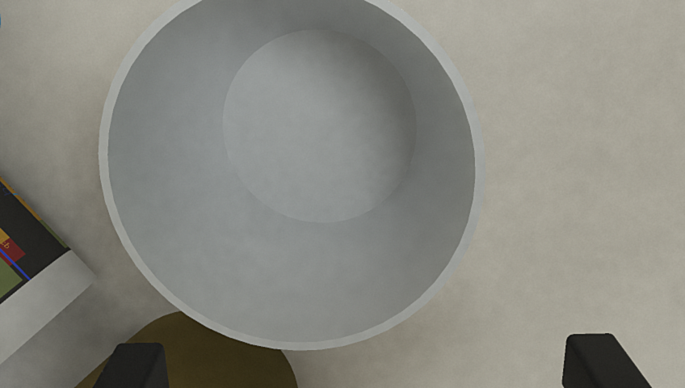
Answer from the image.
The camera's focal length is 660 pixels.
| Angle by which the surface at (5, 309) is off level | 43 deg |
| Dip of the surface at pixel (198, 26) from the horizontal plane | 82 deg |
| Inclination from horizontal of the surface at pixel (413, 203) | 69 deg |
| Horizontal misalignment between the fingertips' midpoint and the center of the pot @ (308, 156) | 0.048 metres |
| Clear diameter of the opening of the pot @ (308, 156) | 0.104 metres |
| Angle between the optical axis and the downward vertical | 18 deg |
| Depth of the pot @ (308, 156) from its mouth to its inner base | 0.067 metres |
